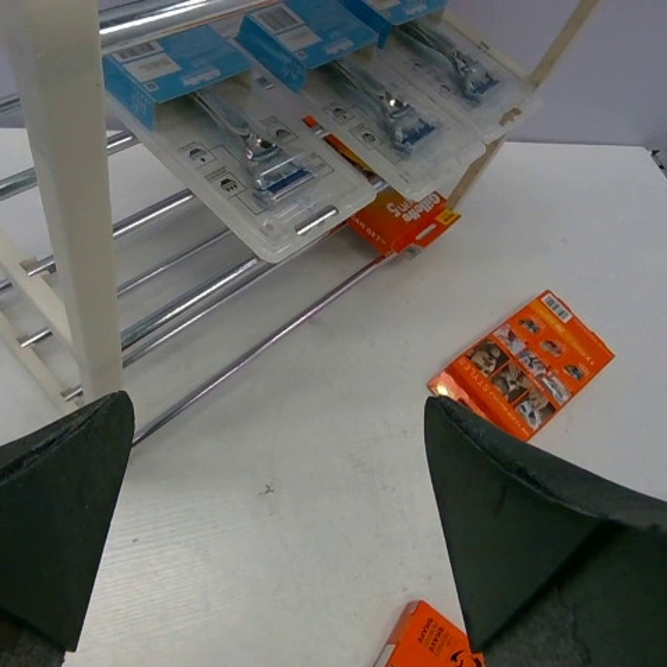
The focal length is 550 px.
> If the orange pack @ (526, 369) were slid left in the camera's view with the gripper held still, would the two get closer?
Yes.
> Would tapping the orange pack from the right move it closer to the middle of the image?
Yes.
